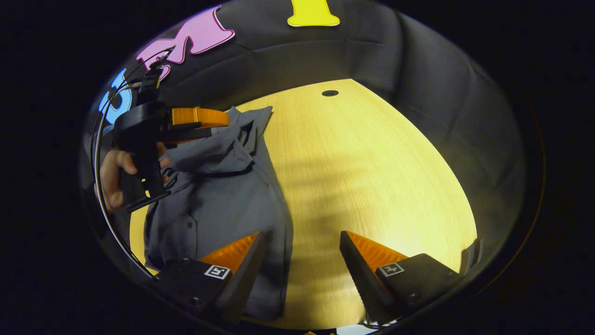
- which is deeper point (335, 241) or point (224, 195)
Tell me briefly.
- Point (224, 195) is farther.
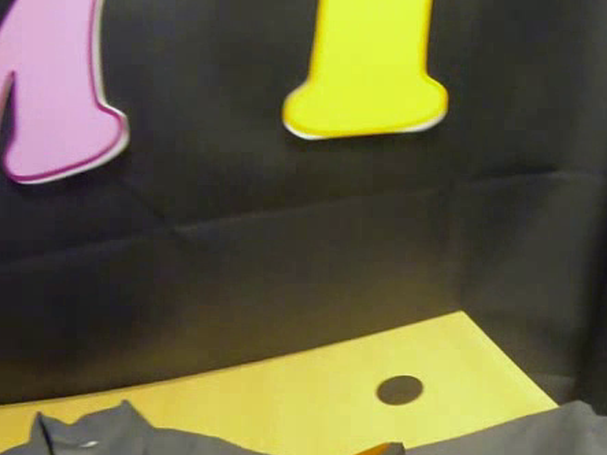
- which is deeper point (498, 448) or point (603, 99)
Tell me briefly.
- Point (603, 99) is farther.
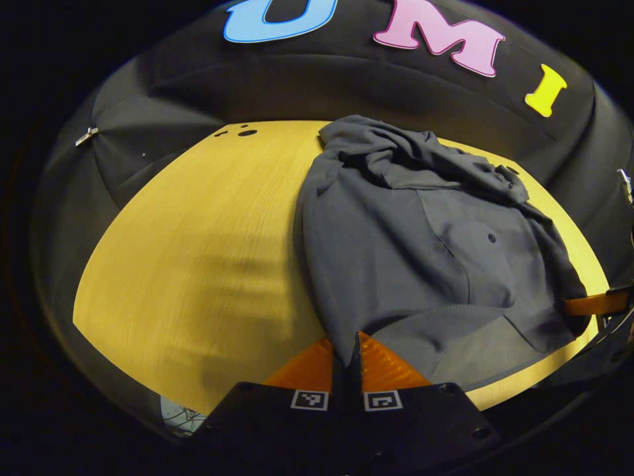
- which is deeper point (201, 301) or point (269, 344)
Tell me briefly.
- Point (201, 301) is farther.
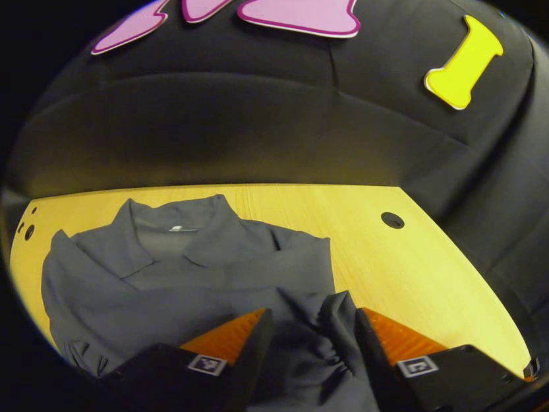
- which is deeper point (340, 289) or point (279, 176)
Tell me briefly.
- Point (279, 176) is farther.
